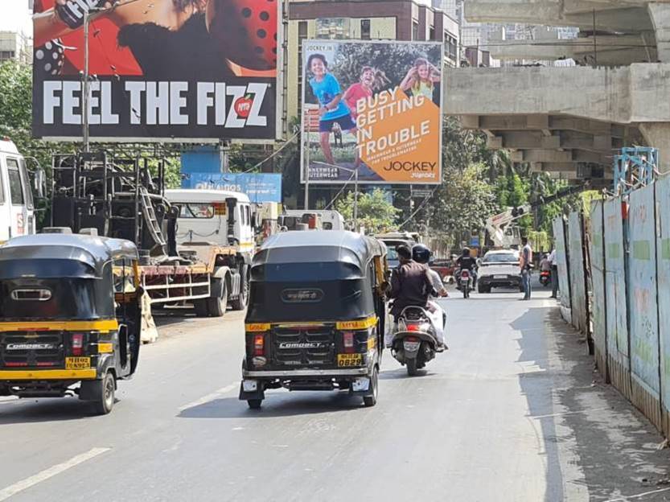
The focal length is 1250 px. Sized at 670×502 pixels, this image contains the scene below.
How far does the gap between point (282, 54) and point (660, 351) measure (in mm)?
37620

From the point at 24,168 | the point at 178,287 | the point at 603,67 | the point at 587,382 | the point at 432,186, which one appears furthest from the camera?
the point at 432,186

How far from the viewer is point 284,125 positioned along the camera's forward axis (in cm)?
4894

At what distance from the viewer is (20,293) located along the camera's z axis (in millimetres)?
12742

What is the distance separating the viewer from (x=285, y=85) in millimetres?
49000

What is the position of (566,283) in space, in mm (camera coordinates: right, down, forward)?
(4840, 681, 26062)

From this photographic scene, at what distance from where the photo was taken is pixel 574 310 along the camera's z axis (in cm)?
2419

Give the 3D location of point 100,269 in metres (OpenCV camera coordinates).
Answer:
(-2.45, 0.20, 12.98)

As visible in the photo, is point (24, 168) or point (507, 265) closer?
point (24, 168)

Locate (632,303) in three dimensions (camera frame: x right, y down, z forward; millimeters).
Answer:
(3027, 536, 12688)

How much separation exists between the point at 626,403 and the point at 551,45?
1699 inches

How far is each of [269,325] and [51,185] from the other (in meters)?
13.9

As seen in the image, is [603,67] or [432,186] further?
[432,186]

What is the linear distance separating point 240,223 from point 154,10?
18208 millimetres

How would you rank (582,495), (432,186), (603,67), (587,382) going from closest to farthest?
(582,495), (587,382), (603,67), (432,186)

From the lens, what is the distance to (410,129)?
56812mm

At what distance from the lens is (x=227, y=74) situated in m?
46.8

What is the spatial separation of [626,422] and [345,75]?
154ft

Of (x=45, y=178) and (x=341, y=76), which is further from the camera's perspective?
(x=341, y=76)

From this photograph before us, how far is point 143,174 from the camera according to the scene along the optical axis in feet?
88.4

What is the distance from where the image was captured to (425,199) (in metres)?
79.9

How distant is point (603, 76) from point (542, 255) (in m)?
25.3

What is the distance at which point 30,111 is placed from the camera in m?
54.9
